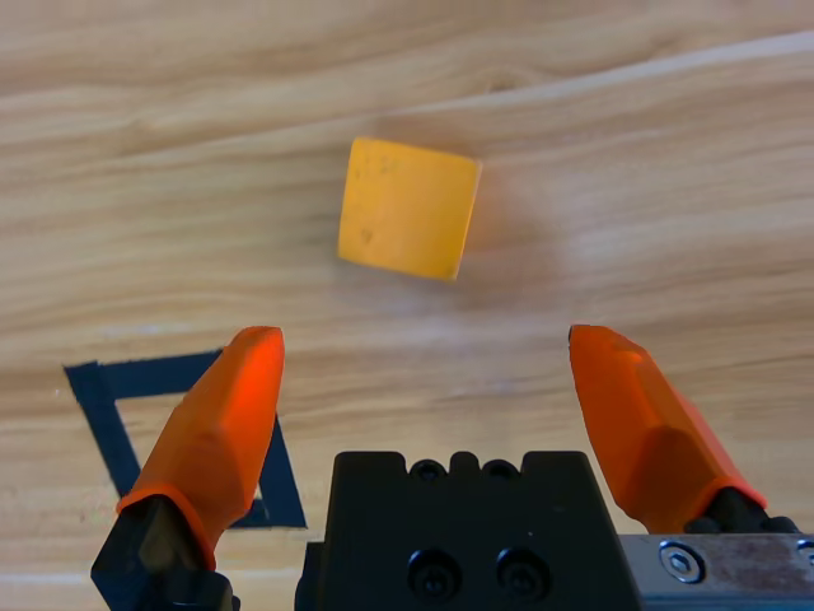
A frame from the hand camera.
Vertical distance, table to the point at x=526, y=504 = 0.133 m
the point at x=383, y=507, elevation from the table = 0.136 m
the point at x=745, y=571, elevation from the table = 0.135 m
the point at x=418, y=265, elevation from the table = 0.039 m
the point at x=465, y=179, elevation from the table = 0.039 m
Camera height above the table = 0.194 m
